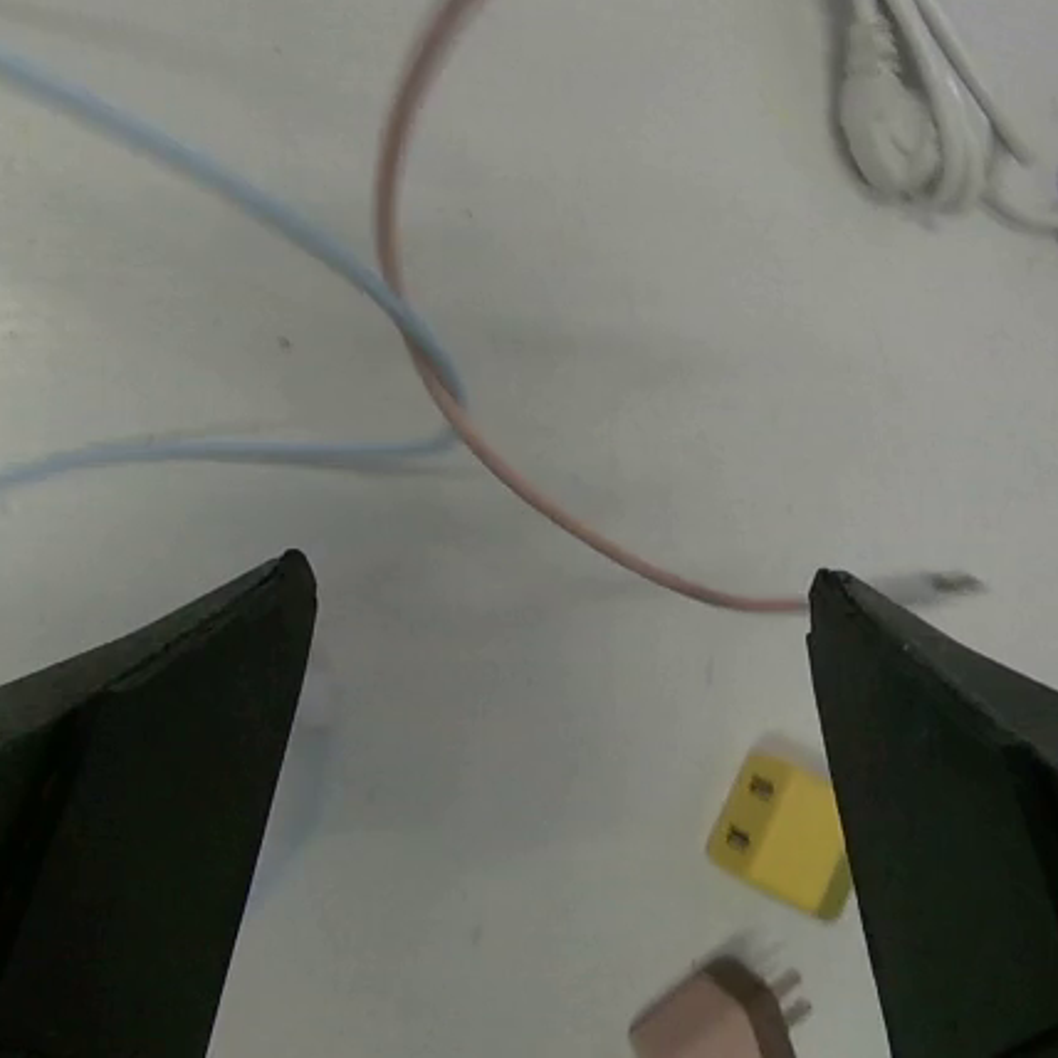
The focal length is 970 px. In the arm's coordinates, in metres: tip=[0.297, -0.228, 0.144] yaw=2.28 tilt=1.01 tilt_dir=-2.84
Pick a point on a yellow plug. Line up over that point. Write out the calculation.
Yellow plug: pixel (779, 829)
Spot straight below the gripper: (322, 541)
Offset right in the image ≈ 0.141 m
Offset up in the image ≈ -0.095 m
Image right, in the arm's axes = (cos(yaw), sin(yaw)) = (cos(2.28), sin(2.28)) = (-0.651, 0.759)
Image up, in the arm's axes = (-sin(yaw), cos(yaw)) = (-0.759, -0.651)
Move = offset right · image right + offset up · image up = 0.141 · (-0.651, 0.759) + (-0.095) · (-0.759, -0.651) = (-0.020, 0.169) m
Target = tip + move = (0.297, -0.228) + (-0.020, 0.169) = (0.277, -0.059) m
Length of the move = √((-0.020)² + 0.169²) = 0.170 m
Lined up already (within 0.02 m)? 0.170 ≥ 0.02, so no
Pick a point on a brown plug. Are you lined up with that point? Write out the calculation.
Brown plug: pixel (725, 1009)
Spot straight below the gripper: (322, 541)
Offset right in the image ≈ 0.124 m
Offset up in the image ≈ -0.151 m
Image right, in the arm's axes = (cos(yaw), sin(yaw)) = (cos(2.28), sin(2.28)) = (-0.651, 0.759)
Image up, in the arm's axes = (-sin(yaw), cos(yaw)) = (-0.759, -0.651)
Move = offset right · image right + offset up · image up = 0.124 · (-0.651, 0.759) + (-0.151) · (-0.759, -0.651) = (0.034, 0.192) m
Target = tip + move = (0.297, -0.228) + (0.034, 0.192) = (0.331, -0.036) m
Length of the move = √(0.034² + 0.192²) = 0.195 m
Lined up (within 0.02 m)? 0.195 ≥ 0.02, so no
